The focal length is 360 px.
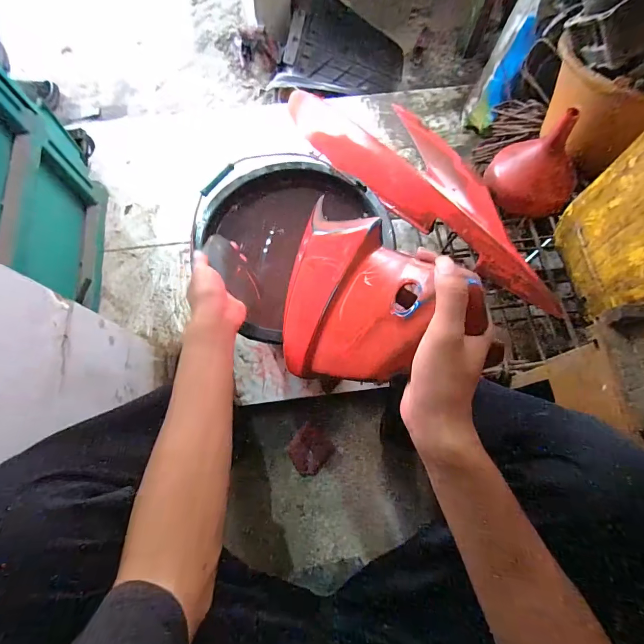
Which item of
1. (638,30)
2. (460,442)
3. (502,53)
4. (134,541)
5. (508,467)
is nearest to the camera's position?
(460,442)

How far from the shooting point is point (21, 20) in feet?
3.82

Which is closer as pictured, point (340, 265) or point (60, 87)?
point (340, 265)

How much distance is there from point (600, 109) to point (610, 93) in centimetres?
2.4

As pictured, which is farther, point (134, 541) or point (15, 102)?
point (15, 102)

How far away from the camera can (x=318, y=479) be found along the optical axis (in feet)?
2.47

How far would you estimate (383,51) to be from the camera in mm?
1051

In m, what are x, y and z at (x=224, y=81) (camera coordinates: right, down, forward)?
(-0.306, -0.757, 1.144)

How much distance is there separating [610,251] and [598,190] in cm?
8.7

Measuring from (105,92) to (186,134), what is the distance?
382 mm

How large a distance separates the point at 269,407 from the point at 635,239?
65.8 cm

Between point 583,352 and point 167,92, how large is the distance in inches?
51.03

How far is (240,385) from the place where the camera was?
775 mm

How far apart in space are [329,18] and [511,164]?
2.429 ft

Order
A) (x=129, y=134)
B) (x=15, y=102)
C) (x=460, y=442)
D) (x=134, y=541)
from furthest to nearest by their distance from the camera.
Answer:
(x=129, y=134) > (x=15, y=102) > (x=134, y=541) > (x=460, y=442)

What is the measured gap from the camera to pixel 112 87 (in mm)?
1138

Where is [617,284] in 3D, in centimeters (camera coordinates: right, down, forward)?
(39.9, -5.0, 49.2)

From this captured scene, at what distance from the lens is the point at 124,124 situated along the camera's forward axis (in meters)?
1.06

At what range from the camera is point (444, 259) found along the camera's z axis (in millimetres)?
272

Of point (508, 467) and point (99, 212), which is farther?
point (99, 212)

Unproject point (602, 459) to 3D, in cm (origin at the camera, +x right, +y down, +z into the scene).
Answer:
(26.6, 13.1, 34.5)

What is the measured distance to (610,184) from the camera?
0.48 metres

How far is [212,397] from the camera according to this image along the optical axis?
1.283 ft
